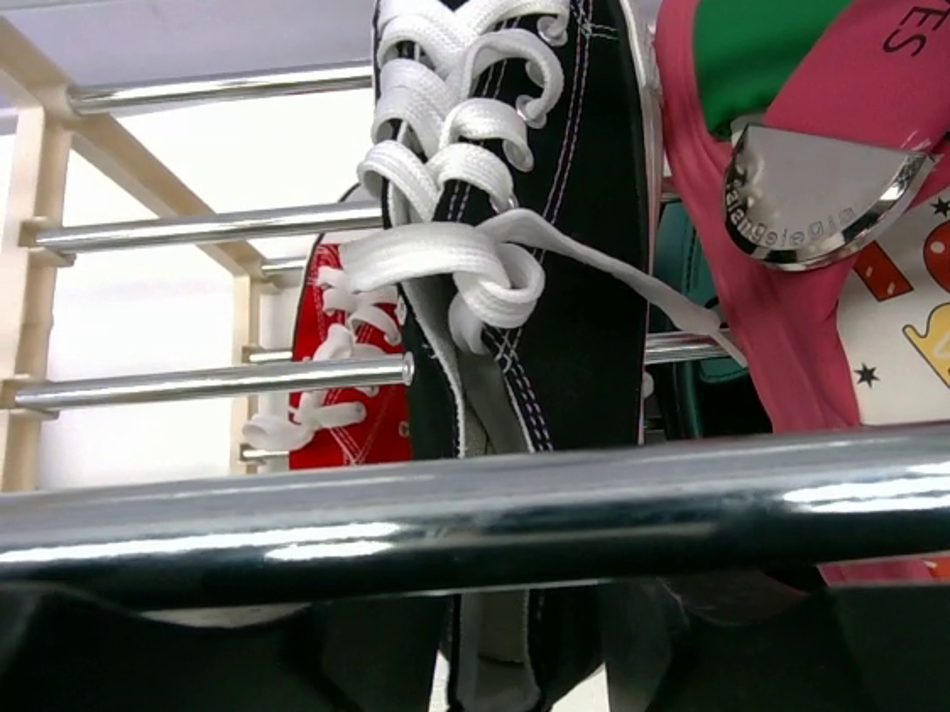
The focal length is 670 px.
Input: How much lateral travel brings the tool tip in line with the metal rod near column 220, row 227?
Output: Centering the tool tip on the metal rod near column 220, row 227 calls for a sideways translation of 10.1 cm to the left.
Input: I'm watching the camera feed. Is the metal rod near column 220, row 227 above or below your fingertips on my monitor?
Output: In the picture, the metal rod near column 220, row 227 is above the fingertips.
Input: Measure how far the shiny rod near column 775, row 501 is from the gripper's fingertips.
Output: The distance from the fingertips to the shiny rod near column 775, row 501 is 8.1 cm.
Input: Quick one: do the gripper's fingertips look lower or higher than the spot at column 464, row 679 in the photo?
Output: The gripper's fingertips are higher in the photo.
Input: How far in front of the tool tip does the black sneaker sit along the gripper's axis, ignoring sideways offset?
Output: Along the gripper's pointing direction, the black sneaker lies ahead of the fingertips by 7.1 cm.
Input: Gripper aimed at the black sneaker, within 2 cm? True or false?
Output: false
